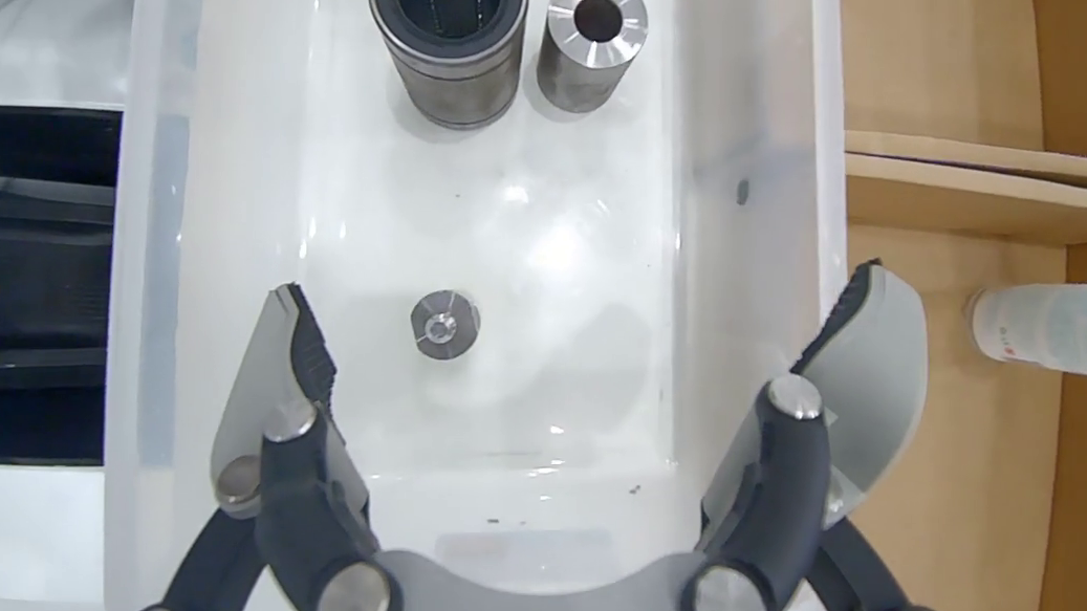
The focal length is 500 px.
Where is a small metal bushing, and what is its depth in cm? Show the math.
Position in the image: (443, 329)
Endpoints: (444, 290), (444, 359)
Apparent span = 359 - 290 = 69 px
Physical span: about 2.4 cm
Distance = focal length * physical span / apparent span = 500 * 2.4 / 69 = 17.4 cm
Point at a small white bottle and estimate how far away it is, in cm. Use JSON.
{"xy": [1085, 337], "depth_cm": 19.0}
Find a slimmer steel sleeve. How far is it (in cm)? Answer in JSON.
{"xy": [594, 43], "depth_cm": 18.3}
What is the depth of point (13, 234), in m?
0.445
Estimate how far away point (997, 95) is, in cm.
25.6
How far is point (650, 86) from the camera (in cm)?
23.8
